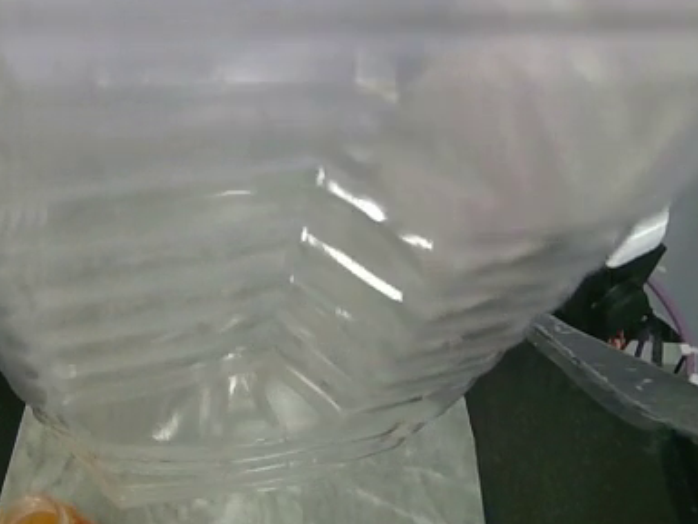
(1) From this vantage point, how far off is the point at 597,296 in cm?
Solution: 48 cm
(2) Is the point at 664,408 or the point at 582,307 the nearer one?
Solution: The point at 664,408
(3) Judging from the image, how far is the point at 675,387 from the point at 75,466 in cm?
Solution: 49 cm
